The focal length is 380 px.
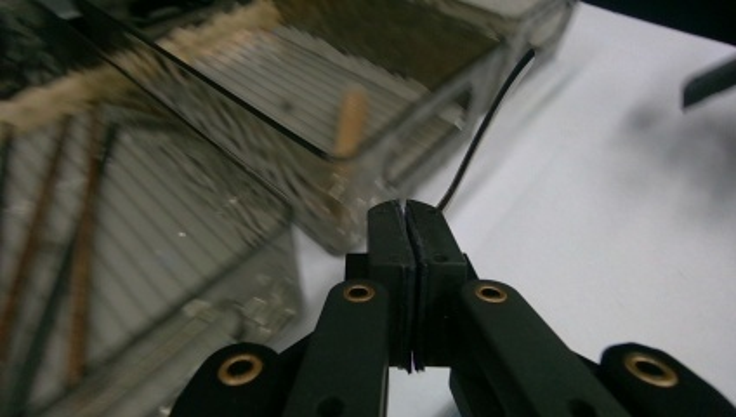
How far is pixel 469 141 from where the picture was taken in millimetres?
282

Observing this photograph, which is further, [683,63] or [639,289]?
[683,63]

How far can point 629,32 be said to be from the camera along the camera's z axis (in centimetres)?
40.9

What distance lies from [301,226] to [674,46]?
0.440 meters

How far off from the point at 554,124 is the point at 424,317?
10.86 inches

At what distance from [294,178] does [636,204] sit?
22.8 cm

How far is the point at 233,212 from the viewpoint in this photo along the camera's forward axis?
22.6cm

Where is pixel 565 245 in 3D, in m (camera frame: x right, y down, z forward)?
(0.119, 0.023, 0.227)

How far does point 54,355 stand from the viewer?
0.172 metres

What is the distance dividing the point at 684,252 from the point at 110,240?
0.340 metres

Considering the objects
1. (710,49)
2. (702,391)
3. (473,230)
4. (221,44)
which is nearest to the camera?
(702,391)

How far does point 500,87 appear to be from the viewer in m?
0.292

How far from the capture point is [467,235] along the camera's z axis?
228mm

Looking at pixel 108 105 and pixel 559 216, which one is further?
pixel 108 105

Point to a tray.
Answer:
(408, 148)

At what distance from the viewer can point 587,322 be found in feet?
0.647

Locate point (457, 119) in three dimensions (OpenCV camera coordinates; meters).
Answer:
(0.058, -0.058, 0.244)

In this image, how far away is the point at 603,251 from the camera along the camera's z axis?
0.226 meters
